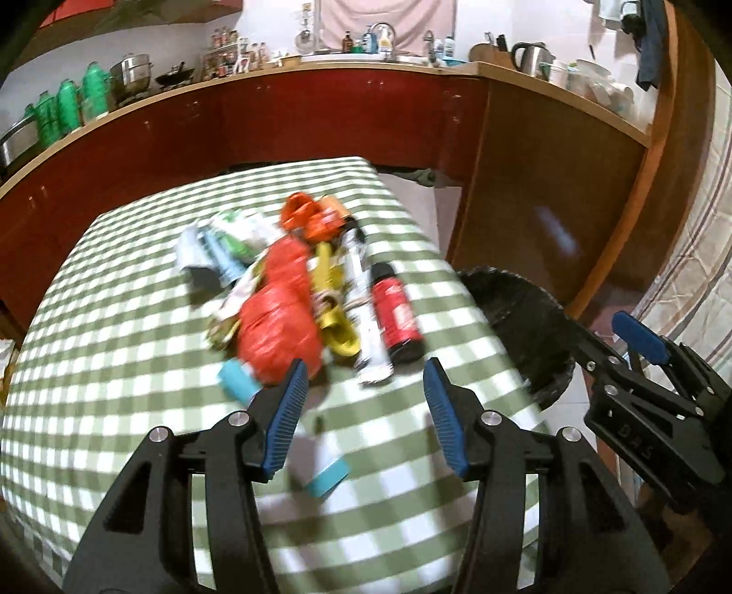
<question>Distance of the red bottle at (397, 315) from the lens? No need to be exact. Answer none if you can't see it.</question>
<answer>16 cm</answer>
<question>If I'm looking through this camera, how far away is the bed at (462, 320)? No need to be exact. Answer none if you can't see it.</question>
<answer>none</answer>
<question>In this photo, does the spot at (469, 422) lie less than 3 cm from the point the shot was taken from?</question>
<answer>no</answer>
